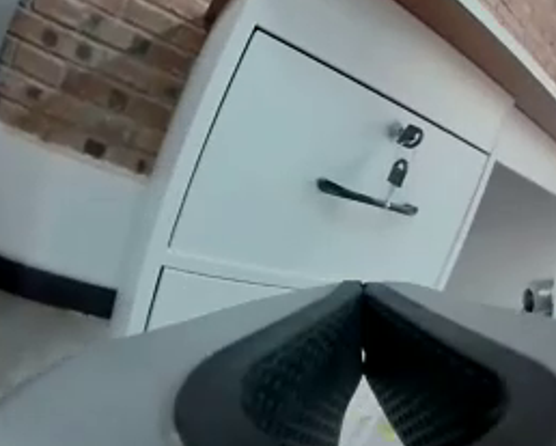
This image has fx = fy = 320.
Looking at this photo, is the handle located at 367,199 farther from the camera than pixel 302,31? yes
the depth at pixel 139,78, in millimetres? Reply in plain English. Depth: 642 mm.
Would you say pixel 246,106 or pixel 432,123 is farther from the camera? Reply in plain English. Pixel 432,123 is further.
